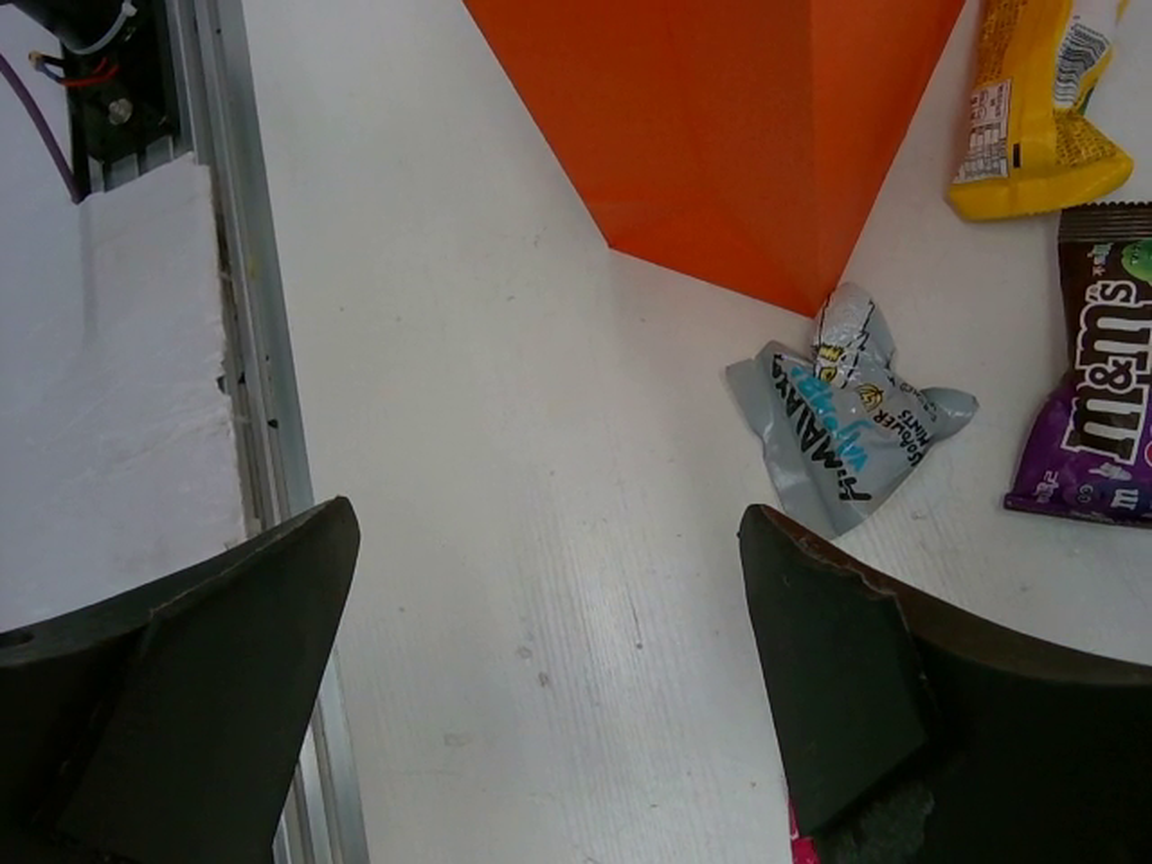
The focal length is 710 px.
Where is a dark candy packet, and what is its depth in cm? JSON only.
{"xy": [1086, 463], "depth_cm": 26.4}
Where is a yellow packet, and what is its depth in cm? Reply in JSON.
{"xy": [1037, 157], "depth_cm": 27.7}
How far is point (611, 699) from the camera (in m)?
0.32
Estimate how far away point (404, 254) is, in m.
0.39
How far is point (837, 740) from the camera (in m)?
0.10
